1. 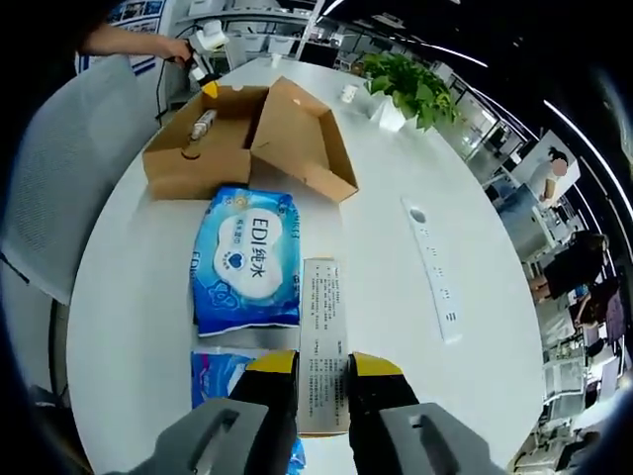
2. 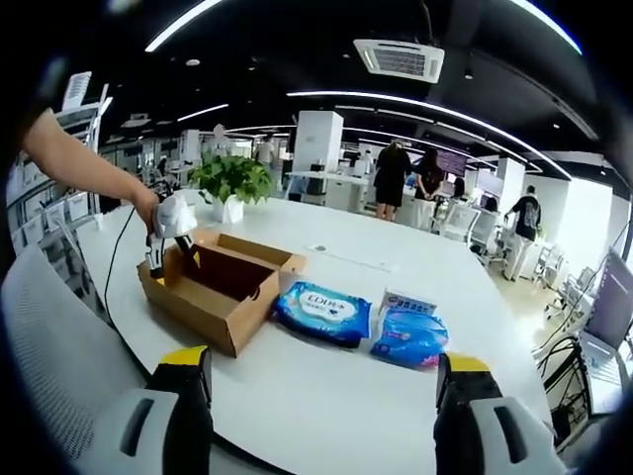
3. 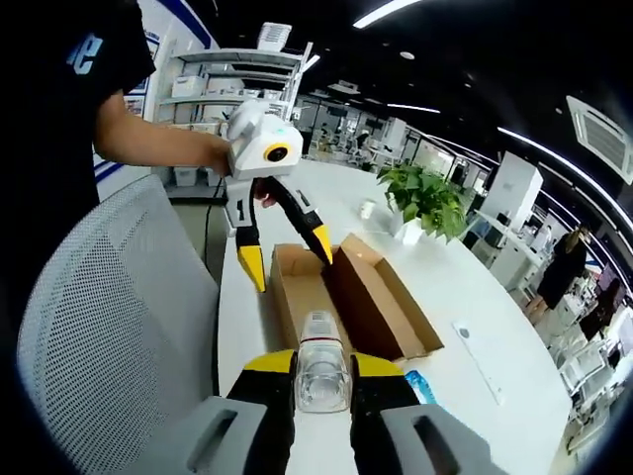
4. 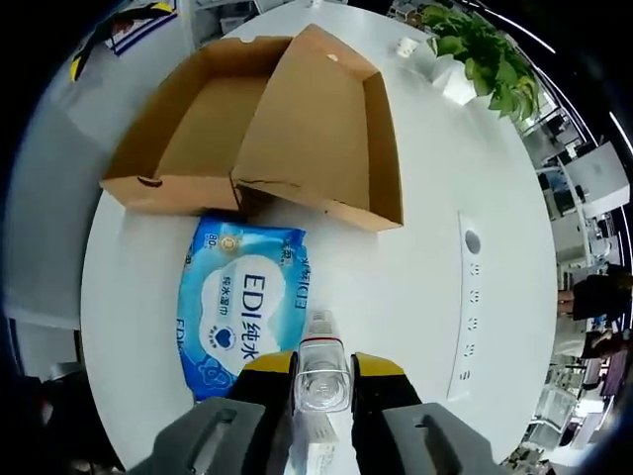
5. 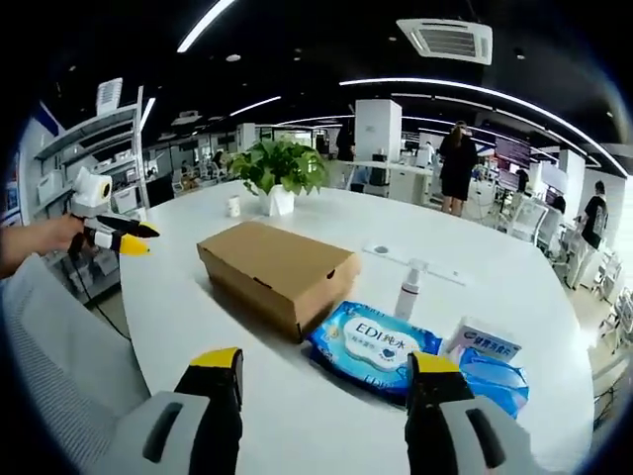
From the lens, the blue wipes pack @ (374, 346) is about 251mm away.
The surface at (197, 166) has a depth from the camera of 5144mm.
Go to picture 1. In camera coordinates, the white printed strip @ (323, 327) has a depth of 118mm.
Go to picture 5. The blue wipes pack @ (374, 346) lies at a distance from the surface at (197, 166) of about 6888mm.
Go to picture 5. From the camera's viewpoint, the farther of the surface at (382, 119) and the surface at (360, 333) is the surface at (382, 119).
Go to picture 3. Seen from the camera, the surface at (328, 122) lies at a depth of 5025mm.
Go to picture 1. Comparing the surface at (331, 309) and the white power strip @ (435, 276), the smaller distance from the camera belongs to the surface at (331, 309).
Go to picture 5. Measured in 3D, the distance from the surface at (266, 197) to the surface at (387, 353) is 704mm.
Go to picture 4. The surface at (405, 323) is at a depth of 227mm.
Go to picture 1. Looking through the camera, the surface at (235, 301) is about 183mm away.
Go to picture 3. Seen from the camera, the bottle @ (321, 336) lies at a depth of 125mm.
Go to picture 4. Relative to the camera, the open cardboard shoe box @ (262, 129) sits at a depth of 143mm.
